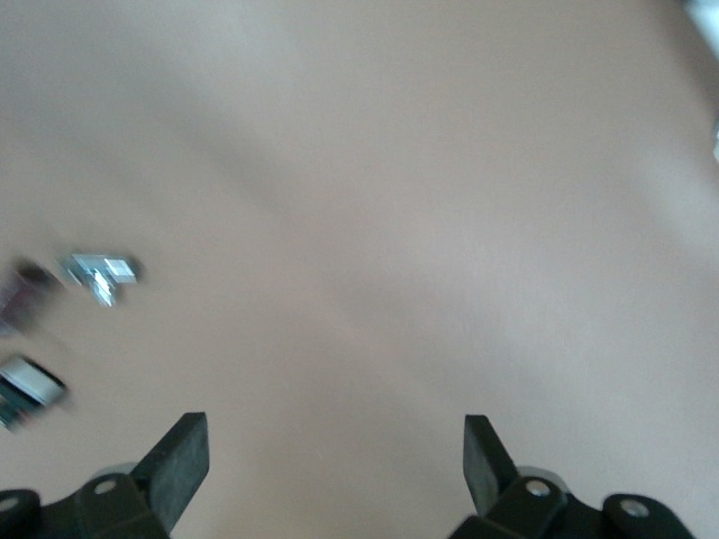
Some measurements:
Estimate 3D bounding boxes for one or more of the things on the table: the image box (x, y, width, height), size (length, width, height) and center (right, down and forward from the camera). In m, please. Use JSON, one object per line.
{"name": "shiny silver metal object", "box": [62, 254, 76, 53], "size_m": [0.056, 0.047, 0.019], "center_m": [-0.220, -0.002, 0.374]}

